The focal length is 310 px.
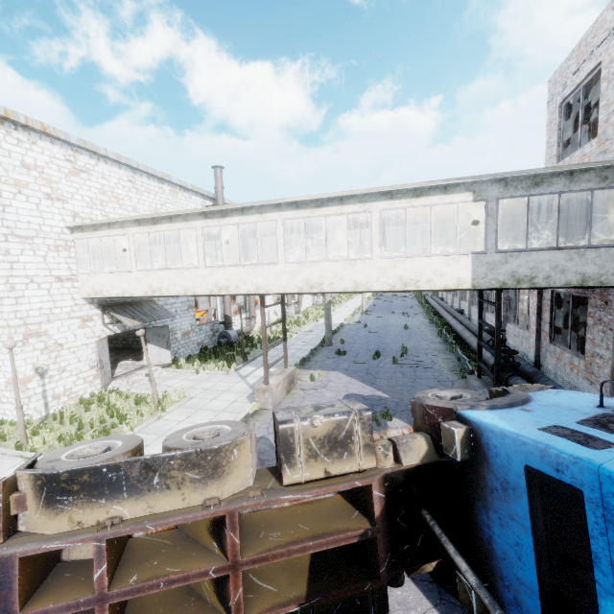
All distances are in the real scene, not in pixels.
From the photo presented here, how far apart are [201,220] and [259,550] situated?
403 inches

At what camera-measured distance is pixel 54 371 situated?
12430 mm

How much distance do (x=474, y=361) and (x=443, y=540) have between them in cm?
1482

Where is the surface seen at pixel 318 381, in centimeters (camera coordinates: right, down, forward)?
(53, 356, 1470)

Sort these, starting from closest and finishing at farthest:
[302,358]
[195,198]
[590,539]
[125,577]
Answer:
[590,539] < [125,577] < [302,358] < [195,198]

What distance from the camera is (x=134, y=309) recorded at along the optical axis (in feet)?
50.6

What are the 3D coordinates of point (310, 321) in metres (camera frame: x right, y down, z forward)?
(0.36, 1.60, 33.06)

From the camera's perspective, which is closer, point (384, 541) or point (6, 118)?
point (384, 541)

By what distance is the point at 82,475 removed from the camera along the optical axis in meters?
3.69

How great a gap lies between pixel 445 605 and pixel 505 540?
1888 millimetres

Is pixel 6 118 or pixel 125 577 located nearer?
pixel 125 577

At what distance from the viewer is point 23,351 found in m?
11.4

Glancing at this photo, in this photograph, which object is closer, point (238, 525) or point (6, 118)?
point (238, 525)

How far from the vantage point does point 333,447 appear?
4363 millimetres

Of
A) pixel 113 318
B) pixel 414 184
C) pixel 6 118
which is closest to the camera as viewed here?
pixel 414 184

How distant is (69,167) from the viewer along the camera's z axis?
1307 centimetres

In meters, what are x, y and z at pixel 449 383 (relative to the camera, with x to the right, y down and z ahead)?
(6.40, 3.42, 13.78)

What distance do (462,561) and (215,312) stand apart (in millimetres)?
23192

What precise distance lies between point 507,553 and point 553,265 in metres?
7.50

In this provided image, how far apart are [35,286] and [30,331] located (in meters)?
1.73

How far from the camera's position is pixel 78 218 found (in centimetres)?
1341

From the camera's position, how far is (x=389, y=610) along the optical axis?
183 inches

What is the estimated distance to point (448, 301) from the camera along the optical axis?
125ft
